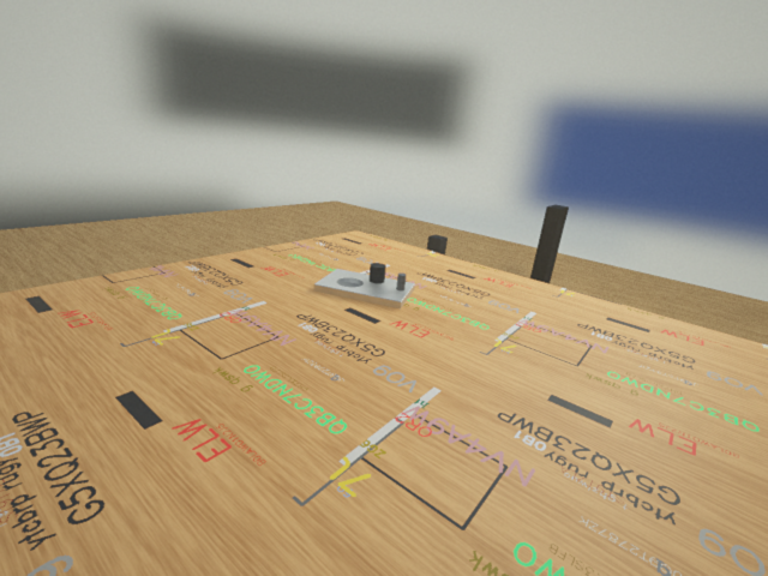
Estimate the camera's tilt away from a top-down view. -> around 69 degrees
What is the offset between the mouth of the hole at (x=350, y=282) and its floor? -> around 0.006 m
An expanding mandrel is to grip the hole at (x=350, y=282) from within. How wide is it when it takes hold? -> around 0.031 m
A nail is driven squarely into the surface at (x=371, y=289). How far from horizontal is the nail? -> around 88 degrees
